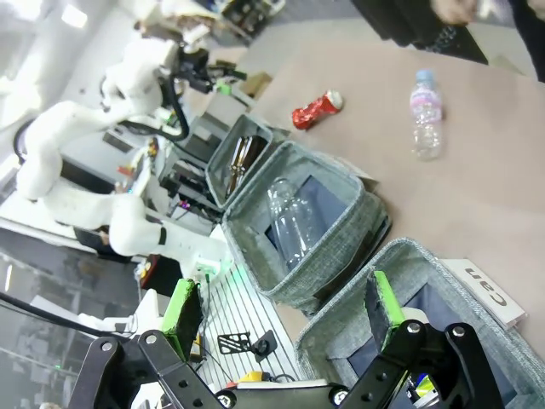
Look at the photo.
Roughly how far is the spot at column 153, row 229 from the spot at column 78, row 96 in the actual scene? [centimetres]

479.2

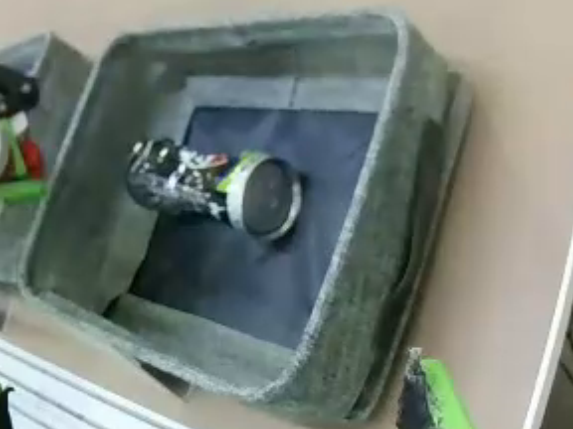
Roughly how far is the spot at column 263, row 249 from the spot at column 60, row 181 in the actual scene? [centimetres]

17.2

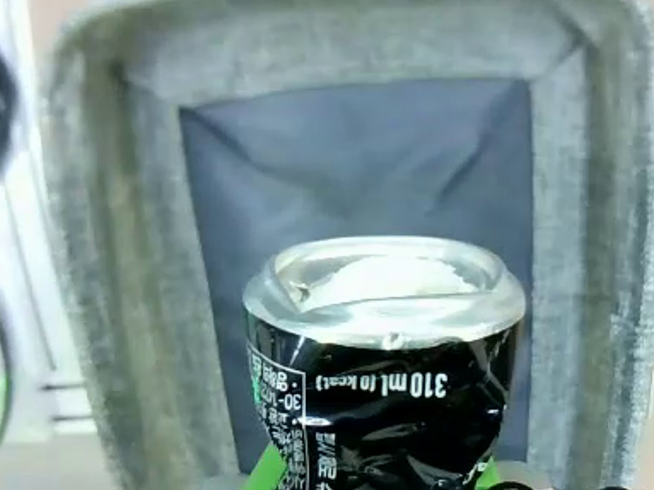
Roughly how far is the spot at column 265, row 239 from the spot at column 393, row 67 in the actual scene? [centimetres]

10.0

